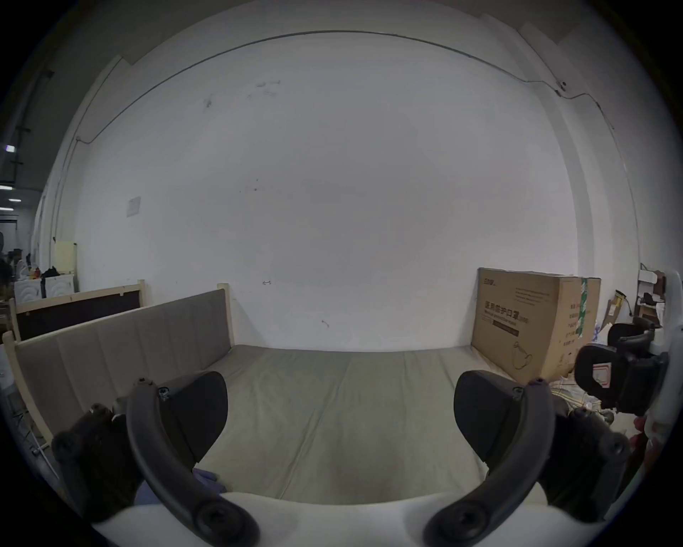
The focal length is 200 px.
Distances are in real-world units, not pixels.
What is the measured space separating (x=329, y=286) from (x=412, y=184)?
2.389 feet

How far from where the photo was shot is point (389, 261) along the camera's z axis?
1.049m

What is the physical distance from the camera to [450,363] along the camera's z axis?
88.2cm

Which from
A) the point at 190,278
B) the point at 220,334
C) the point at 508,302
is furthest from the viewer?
the point at 190,278

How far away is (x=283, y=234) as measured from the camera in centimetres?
105.7

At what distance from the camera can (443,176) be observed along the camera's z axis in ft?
3.281

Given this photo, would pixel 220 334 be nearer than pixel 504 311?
No

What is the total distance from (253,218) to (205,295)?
0.499 meters

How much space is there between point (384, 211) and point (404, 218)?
11.7 cm

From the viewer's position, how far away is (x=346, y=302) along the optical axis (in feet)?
3.521

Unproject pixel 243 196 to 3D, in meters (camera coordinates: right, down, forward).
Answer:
(-0.579, -0.458, 1.047)

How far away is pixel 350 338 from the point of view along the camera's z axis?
3.568ft

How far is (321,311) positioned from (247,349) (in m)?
0.495

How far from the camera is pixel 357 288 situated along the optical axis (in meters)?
1.065

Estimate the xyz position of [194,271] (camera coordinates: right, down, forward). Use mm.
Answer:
(-954, -17, 1092)

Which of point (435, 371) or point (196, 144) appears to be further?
point (196, 144)

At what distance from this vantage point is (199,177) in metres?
1.044

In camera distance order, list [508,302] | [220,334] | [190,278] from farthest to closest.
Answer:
[190,278]
[220,334]
[508,302]

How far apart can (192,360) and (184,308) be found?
0.235 metres

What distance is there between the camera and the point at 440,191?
1.009 meters

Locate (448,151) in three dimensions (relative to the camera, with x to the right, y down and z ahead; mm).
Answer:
(652, -758, 984)

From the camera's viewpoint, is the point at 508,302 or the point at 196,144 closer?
the point at 508,302

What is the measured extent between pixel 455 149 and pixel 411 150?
1.029 ft
